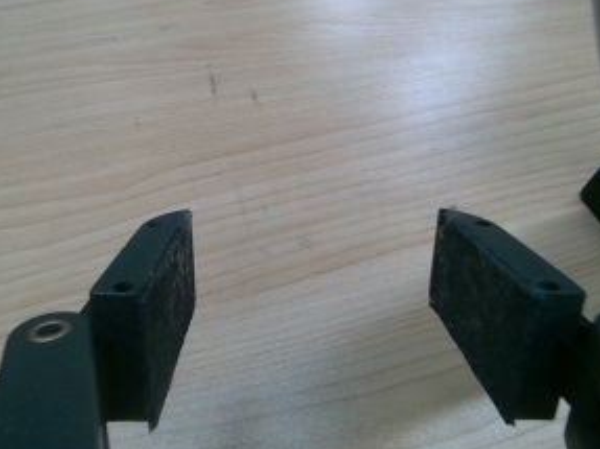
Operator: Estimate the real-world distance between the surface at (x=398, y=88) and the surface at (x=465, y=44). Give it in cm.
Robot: 6.3 centimetres.
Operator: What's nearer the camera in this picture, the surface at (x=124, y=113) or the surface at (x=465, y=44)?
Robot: The surface at (x=124, y=113).
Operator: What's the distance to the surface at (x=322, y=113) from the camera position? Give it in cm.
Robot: 23.6 centimetres.
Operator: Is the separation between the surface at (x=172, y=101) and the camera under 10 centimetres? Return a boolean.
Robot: False
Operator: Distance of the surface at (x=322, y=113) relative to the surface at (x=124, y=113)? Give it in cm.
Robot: 10.6 centimetres.
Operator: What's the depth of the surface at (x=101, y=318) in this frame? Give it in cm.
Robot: 6.9 centimetres.
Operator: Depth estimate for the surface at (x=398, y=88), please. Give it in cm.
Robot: 24.9 centimetres.
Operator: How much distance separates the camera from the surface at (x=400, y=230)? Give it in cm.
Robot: 18.9 centimetres.
